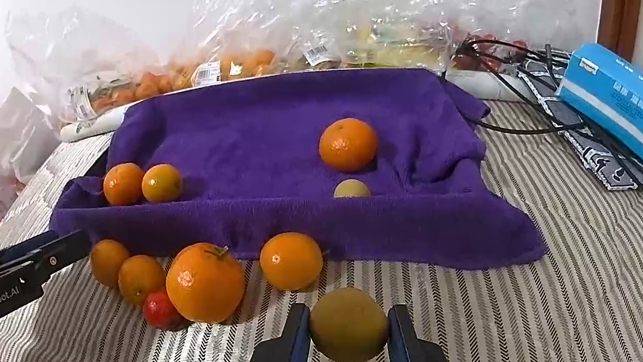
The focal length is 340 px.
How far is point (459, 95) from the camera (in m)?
0.29
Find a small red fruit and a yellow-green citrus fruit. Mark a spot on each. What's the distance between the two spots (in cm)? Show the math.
Small red fruit: pixel (159, 307), depth ≈ 16.1 cm
Yellow-green citrus fruit: pixel (348, 324), depth ≈ 10.0 cm
Offset across the image ≈ 10.6 cm
Depth offset = 16.1 - 10.0 = 6.1 cm
Straight-line distance = √(offset across the image² + depth offset²) = √(10.6² + 6.1²) = 12.2 cm
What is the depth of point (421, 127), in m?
0.28
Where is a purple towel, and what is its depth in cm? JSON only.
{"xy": [261, 130], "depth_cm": 30.9}
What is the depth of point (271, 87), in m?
0.33
